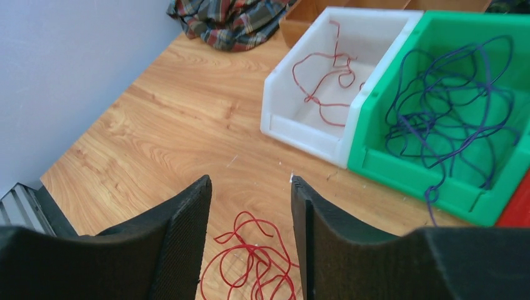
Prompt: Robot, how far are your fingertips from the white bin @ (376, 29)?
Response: 277 millimetres

